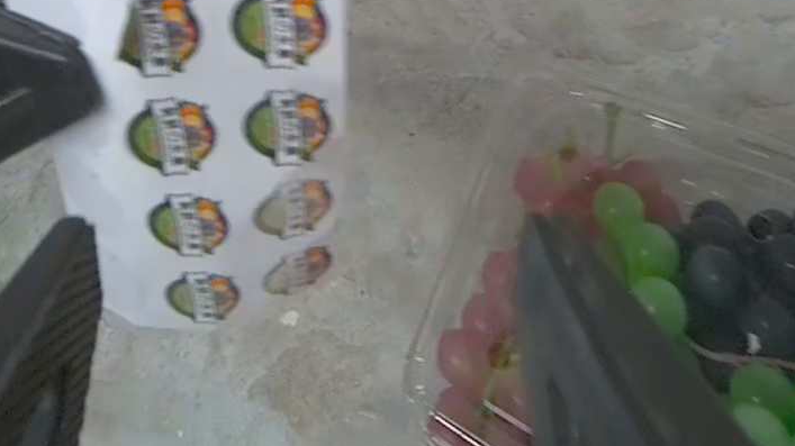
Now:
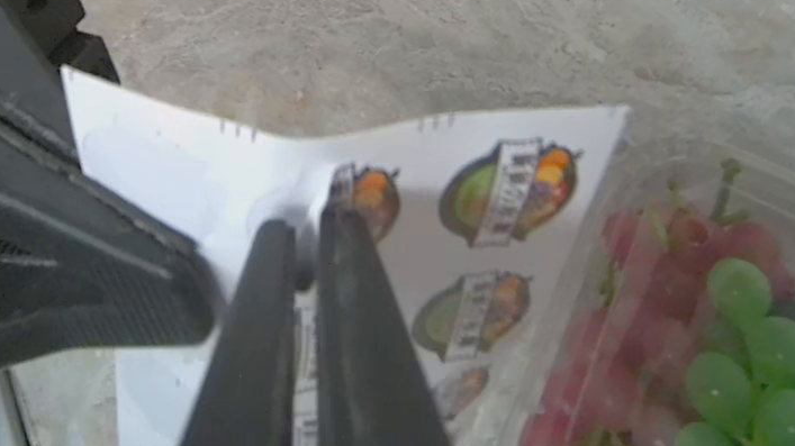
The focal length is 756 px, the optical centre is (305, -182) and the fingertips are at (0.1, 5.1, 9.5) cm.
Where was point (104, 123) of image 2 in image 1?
out of view
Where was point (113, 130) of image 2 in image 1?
out of view
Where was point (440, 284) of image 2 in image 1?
[251, 98]
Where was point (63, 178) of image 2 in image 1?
out of view
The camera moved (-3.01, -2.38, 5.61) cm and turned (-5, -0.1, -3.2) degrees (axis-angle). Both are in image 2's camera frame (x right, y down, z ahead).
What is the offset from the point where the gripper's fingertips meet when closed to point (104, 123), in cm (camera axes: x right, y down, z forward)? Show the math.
Same point in image 1: out of view, so can't triangulate
Depth ≈ 10.2 cm
Right of the camera ≈ -2.7 cm
Down from the camera ≈ 3.8 cm
Offset = (right, down, depth) - fingertips = (-2.7, 3.8, 10.2) - (0.1, 5.1, 9.5) = (-2.8, -1.3, 0.7) cm
Between the fingers? maybe
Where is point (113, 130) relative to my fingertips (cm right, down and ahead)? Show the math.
Same point in image 1: out of view, so can't triangulate
Depth ≈ 10.2 cm
Right of the camera ≈ -2.6 cm
Down from the camera ≈ 3.9 cm
Offset = (right, down, depth) - fingertips = (-2.6, 3.9, 10.2) - (0.1, 5.1, 9.5) = (-2.7, -1.2, 0.7) cm
Between the fingers? maybe
